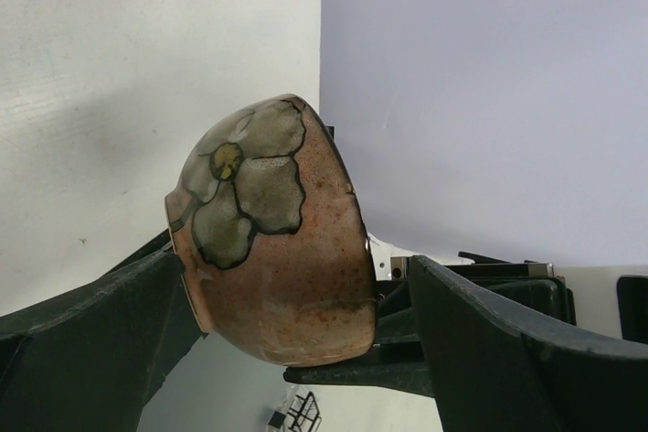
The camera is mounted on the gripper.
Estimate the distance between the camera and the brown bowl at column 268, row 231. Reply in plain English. Its depth is about 5.4 inches.
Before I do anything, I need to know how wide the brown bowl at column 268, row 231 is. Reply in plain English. That'd be about 2.7 inches.
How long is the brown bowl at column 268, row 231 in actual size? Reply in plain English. 4.3 inches end to end.
